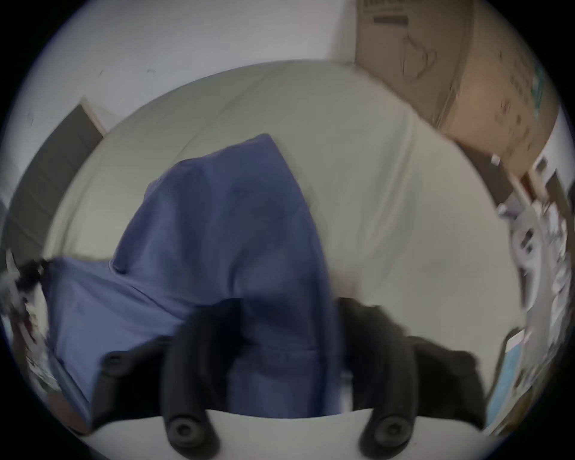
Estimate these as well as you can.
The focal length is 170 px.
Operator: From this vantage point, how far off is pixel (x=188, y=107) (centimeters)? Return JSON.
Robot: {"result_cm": 22.4}
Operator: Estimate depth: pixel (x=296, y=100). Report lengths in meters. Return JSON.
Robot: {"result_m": 0.178}
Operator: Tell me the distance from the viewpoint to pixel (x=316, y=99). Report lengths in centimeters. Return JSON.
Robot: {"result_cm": 17.4}
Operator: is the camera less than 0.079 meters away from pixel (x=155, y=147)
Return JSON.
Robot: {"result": false}
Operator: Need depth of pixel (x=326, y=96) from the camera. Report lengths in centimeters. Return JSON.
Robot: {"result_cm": 17.5}
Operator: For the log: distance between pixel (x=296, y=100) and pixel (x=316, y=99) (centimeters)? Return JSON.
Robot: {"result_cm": 2.6}
